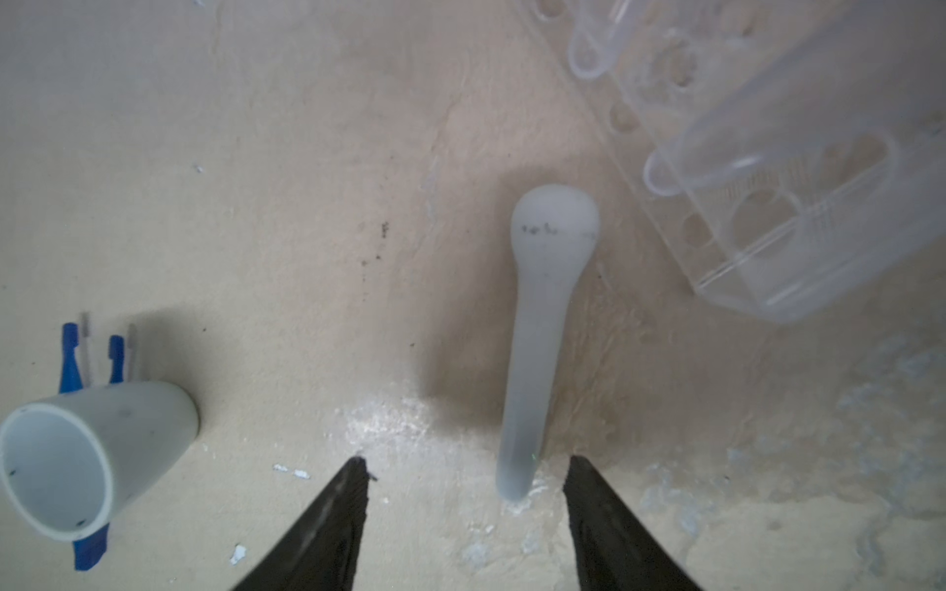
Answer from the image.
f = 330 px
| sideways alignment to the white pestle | 25 millimetres right |
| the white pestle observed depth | 88 millimetres |
